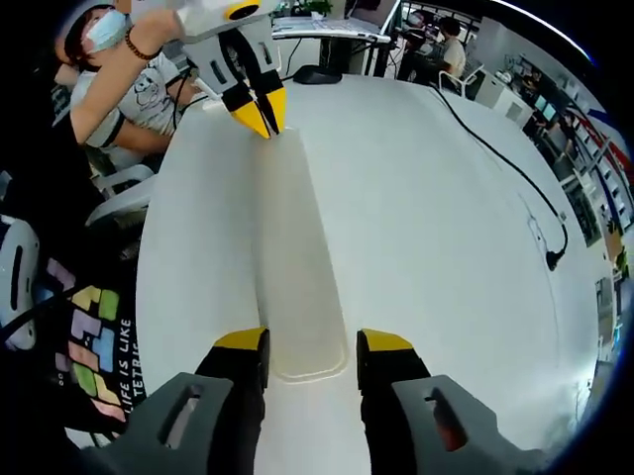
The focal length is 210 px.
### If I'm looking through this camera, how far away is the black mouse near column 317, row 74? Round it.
Around 32 cm.

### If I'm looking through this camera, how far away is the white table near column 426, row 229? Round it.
Around 20 cm.

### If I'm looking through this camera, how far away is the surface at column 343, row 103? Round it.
Around 30 cm.

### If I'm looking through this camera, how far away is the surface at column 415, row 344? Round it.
Around 15 cm.

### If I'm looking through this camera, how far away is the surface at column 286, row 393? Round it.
Around 13 cm.

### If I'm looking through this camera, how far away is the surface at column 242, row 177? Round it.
Around 22 cm.

